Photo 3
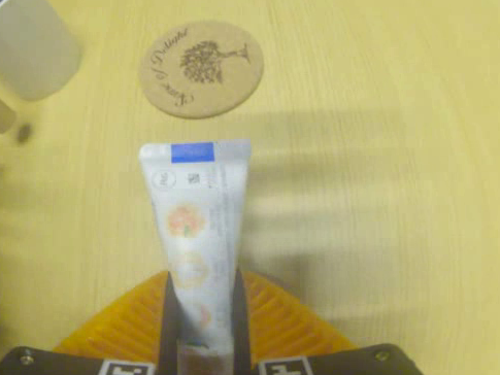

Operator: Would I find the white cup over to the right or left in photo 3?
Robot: Left
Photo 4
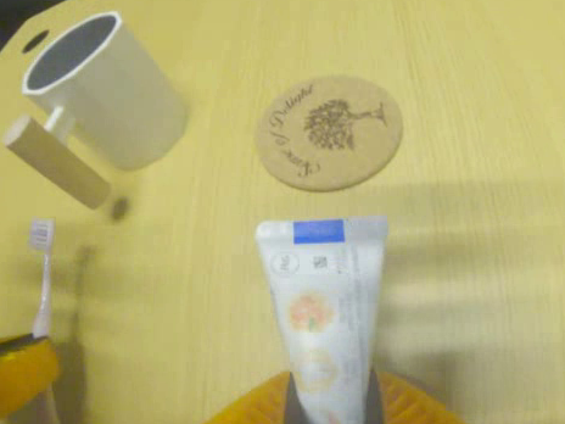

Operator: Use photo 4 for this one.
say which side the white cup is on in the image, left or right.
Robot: Left
